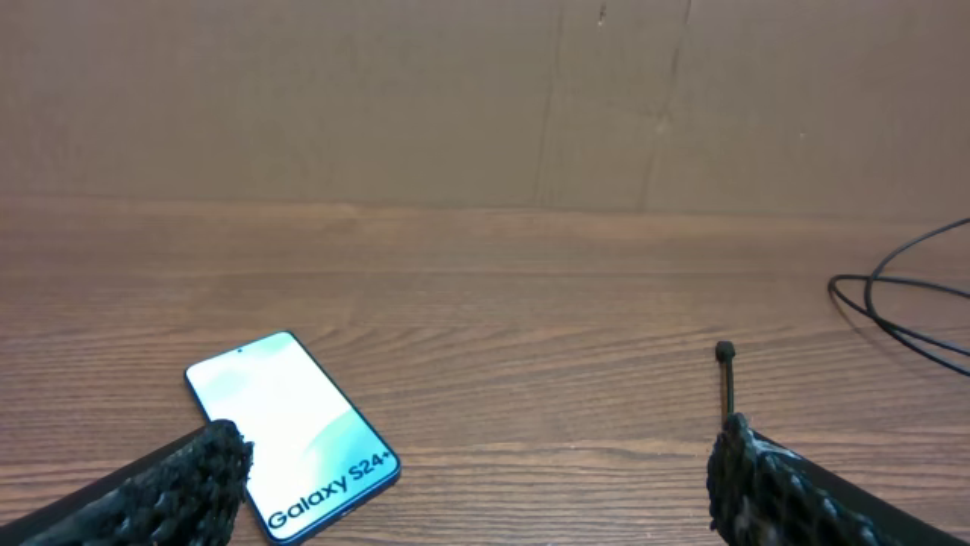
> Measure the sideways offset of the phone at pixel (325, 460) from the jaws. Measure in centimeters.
9.1 centimeters left to line up with the phone at pixel (325, 460).
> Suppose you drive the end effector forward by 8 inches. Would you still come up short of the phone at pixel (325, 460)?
No
